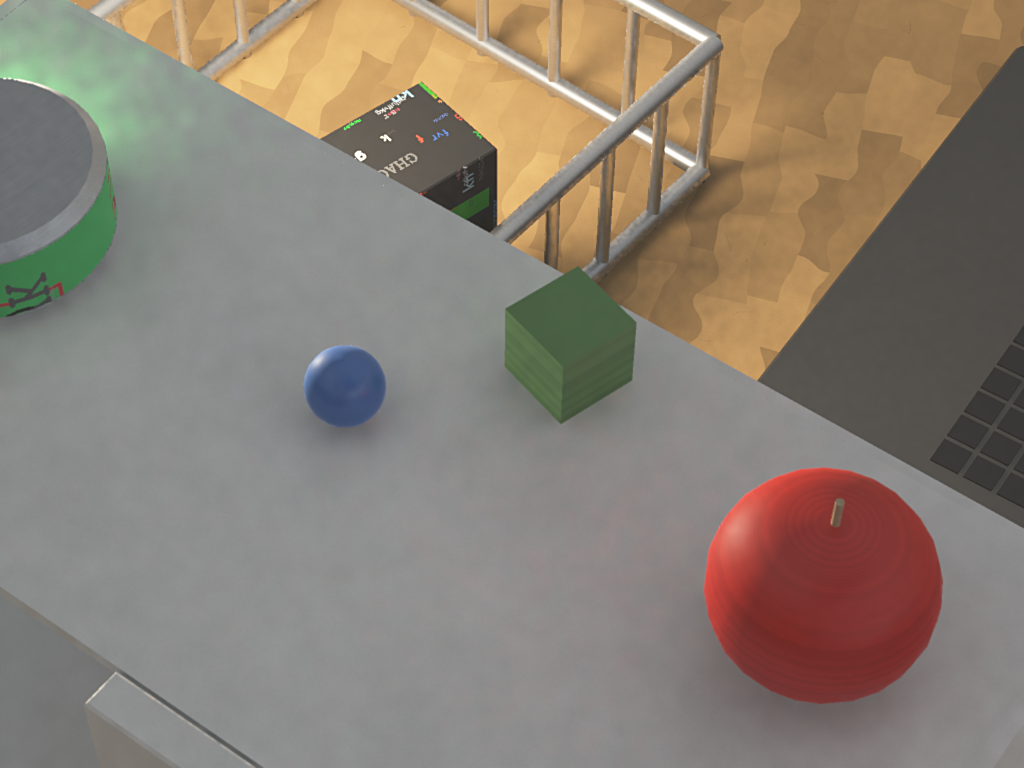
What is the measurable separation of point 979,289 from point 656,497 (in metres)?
0.585

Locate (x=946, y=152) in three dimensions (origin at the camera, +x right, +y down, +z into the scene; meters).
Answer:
(0.248, -0.132, 1.315)

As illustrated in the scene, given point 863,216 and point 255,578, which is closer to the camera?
point 255,578

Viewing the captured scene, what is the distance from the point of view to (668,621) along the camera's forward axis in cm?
68.4

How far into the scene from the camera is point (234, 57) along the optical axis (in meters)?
1.360

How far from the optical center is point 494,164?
112.7 centimetres

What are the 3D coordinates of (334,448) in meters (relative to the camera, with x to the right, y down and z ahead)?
(-0.056, 0.020, 0.722)

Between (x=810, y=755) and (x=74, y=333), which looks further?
(x=74, y=333)

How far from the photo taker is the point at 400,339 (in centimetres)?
75.0

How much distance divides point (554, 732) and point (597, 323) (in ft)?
0.433

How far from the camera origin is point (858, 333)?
48.50 inches

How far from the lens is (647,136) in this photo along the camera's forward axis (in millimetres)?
1320

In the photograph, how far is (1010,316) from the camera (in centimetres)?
124.0

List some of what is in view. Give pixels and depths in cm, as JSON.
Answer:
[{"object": "cube", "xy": [569, 344], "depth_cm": 71.1}]

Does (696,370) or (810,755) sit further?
(696,370)

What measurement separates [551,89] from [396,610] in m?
0.707

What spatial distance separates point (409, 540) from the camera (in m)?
0.701
